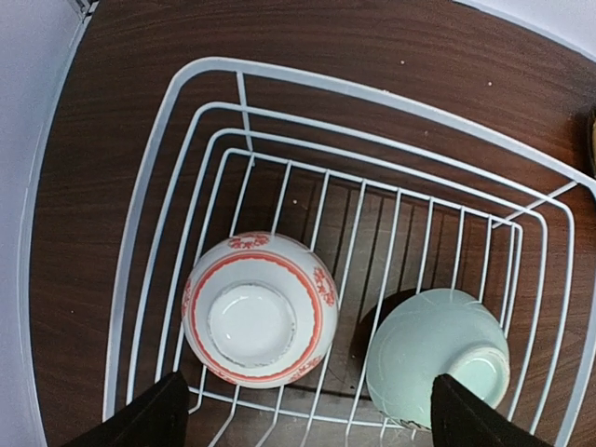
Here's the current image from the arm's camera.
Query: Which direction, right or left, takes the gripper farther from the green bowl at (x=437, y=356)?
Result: left
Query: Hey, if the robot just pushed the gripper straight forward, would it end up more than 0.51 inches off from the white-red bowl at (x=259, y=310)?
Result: yep
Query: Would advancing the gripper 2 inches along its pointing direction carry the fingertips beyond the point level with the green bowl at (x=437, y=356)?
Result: nope
